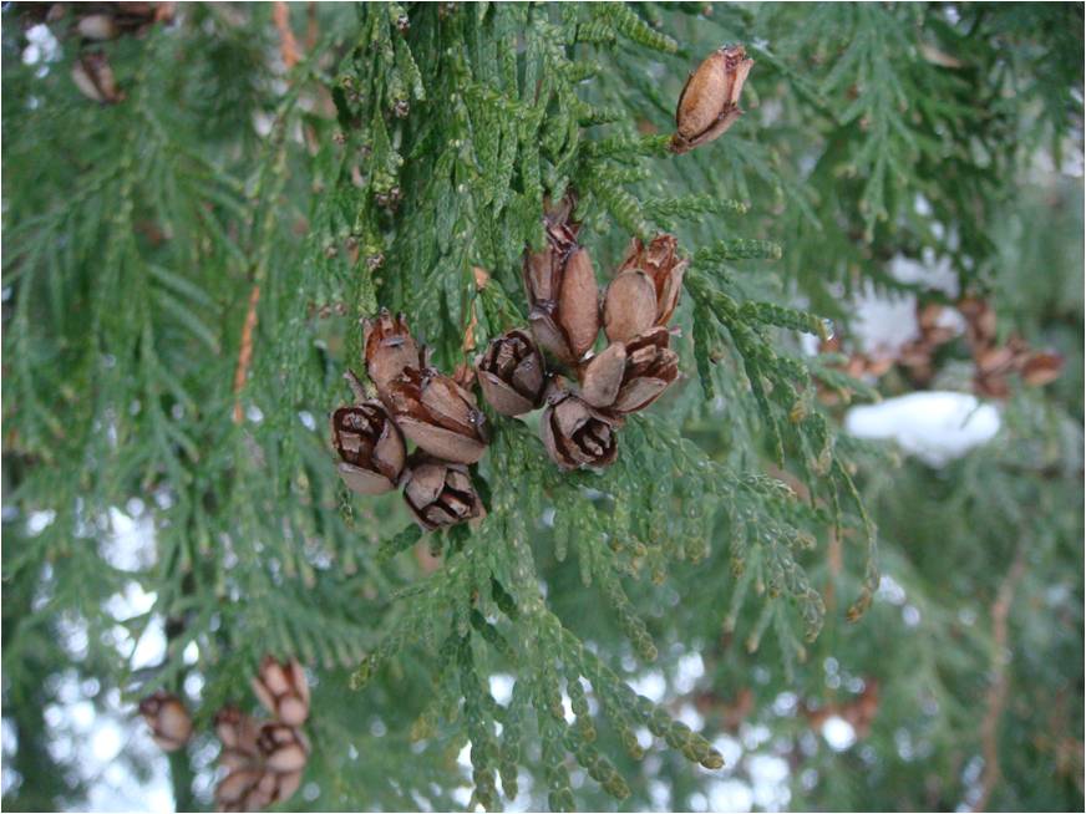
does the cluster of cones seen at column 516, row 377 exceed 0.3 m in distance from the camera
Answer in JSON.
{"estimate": false}

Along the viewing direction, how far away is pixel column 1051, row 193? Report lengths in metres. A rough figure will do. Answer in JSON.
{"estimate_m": 0.43}

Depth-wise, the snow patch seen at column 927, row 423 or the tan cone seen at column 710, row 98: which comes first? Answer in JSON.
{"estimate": "tan cone"}

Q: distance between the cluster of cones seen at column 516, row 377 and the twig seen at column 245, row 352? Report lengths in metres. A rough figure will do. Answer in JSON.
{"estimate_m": 0.09}

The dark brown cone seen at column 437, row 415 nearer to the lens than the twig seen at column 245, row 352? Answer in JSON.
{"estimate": true}

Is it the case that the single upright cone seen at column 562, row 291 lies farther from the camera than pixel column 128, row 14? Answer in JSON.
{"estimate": false}

